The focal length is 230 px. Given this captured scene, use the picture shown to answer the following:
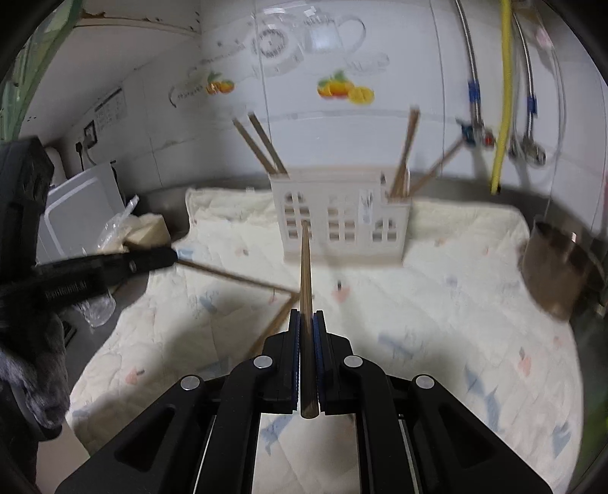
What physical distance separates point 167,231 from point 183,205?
8.0cm

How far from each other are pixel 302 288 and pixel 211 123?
438mm

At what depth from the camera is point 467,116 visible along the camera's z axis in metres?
0.288

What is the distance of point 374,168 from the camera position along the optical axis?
31.8 cm

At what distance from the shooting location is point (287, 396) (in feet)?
0.217

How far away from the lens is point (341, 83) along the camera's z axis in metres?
0.319

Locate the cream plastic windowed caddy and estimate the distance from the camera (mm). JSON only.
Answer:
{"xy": [342, 217], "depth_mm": 307}

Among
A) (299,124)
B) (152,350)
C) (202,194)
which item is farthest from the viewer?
(202,194)

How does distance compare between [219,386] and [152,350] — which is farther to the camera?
[152,350]

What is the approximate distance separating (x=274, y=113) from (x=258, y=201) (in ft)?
0.574

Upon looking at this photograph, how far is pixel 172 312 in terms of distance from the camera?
302 millimetres

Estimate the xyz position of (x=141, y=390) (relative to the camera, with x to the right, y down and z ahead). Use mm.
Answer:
(-191, 156, 195)

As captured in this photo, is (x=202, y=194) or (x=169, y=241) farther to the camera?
(x=169, y=241)

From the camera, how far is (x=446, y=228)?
37.8 centimetres

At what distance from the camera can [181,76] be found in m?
0.338

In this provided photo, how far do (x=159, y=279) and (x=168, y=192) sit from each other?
250mm

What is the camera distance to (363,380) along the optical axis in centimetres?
6.8

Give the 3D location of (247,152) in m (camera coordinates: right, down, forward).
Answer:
(-0.114, -0.215, 0.433)
